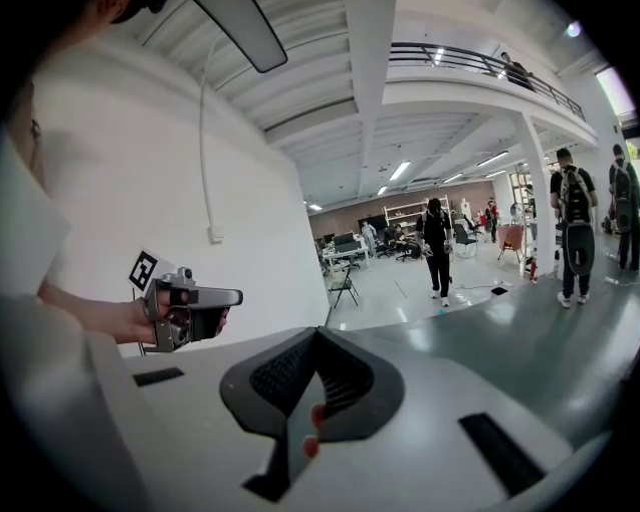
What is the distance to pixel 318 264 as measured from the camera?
278.0 centimetres

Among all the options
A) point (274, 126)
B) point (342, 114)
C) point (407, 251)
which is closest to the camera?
point (342, 114)

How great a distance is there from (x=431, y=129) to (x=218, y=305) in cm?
359.5

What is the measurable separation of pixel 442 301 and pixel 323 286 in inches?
82.39

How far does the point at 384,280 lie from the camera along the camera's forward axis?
12.157 ft

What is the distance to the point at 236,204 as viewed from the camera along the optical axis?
0.989 meters

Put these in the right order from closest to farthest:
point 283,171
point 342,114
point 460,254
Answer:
point 342,114
point 283,171
point 460,254

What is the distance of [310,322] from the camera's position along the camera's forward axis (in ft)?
6.035

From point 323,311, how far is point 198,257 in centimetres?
210.4

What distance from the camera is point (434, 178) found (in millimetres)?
4452

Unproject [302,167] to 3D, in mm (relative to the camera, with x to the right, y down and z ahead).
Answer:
(-345, -1787, 2783)

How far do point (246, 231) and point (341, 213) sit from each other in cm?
437.4

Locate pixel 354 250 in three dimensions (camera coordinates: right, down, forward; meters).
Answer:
(1.025, -0.165, 4.488)

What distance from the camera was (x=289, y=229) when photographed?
1825 millimetres

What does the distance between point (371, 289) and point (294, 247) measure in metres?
2.296

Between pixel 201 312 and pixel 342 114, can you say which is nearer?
pixel 201 312

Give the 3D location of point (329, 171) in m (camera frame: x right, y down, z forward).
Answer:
(0.208, -1.973, 3.248)

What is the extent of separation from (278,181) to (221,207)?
1119 mm

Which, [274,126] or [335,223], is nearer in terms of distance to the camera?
[274,126]

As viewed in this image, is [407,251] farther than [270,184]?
Yes

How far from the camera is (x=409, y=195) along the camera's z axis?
4.819 metres

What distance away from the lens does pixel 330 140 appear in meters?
2.074

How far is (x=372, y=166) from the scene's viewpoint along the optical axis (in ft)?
11.060
